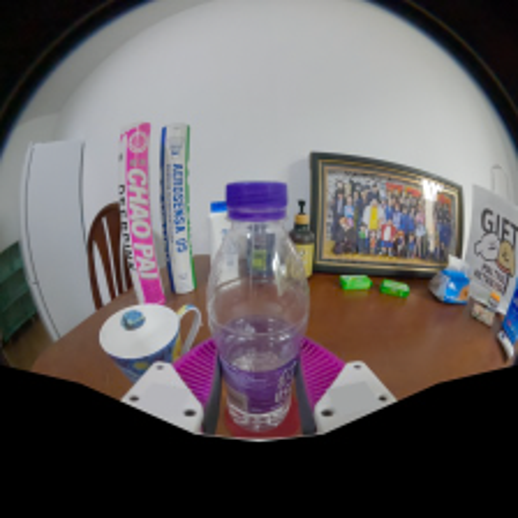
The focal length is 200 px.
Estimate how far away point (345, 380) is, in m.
0.078
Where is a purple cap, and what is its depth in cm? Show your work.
Position in the image: (246, 200)
Opposite edges: (227, 202), (285, 202)
Size in pixels = 285 − 227 = 58 px
True size ≈ 2.6 cm
Depth = focal length × true size ÷ size in pixels = 200 × 2.6 ÷ 58 = 9.0 cm
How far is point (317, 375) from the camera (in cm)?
9.0
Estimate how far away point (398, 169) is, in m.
0.451
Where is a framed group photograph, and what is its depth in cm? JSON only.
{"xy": [368, 216], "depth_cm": 51.1}
